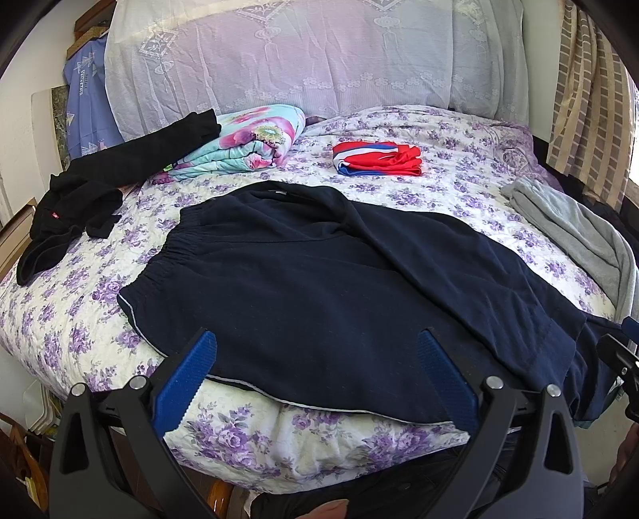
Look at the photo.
If I'm looking through this camera, how far away is point (x=397, y=164)?
=> 55.4 cm
Could you estimate how far point (x=203, y=204) is from the camera?
=> 41.6 cm
Camera-to-point (x=492, y=357) range?
=> 18.5 cm
Taking depth into account, what's the distance between point (x=300, y=107) and point (x=492, y=357)?
=> 97.8 cm
How far is point (x=397, y=164) located from point (x=203, y=204)?
=> 45.8 cm
